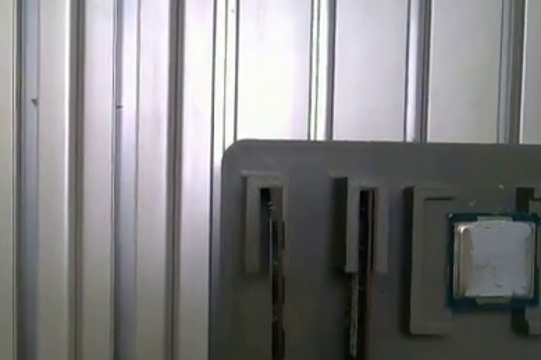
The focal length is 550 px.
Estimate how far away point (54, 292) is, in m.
0.221
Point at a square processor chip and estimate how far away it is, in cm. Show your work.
Position in the image: (494, 270)
Opposite edges: (493, 214), (493, 307)
Apparent size = 307 - 214 = 93 px
Actual size ≈ 3.6 cm
Depth = focal length × actual size / apparent size = 550 × 3.6 / 93 = 21.3 cm
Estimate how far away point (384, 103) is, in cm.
22.2
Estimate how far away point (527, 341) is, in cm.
22.0
